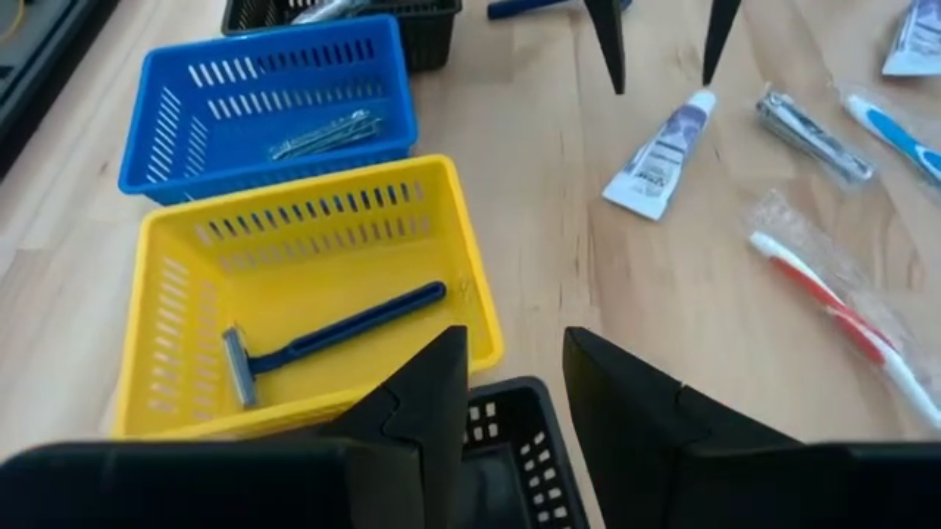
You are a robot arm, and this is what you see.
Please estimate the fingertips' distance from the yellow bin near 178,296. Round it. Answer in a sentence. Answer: The fingertips are 0.19 m from the yellow bin near 178,296.
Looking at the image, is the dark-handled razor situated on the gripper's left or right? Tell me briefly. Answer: Left!
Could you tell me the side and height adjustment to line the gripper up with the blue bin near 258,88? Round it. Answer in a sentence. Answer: Shift it 0.16 m left and 0.06 m up.
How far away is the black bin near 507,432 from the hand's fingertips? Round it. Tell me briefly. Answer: 0.12 m away.
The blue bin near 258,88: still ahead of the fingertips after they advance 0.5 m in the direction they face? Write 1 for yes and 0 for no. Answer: 0
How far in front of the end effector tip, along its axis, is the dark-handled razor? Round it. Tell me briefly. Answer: 0.12 m more.
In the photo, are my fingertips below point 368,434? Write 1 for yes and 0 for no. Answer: 0.
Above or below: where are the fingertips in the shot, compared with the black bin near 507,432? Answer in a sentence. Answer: The fingertips appear above the black bin near 507,432 in the shot.
